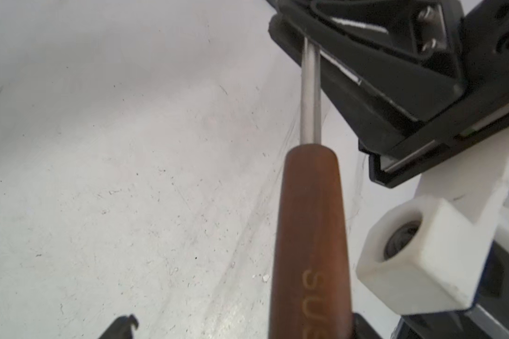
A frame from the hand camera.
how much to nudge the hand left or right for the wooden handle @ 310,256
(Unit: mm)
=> 23 millimetres to the right
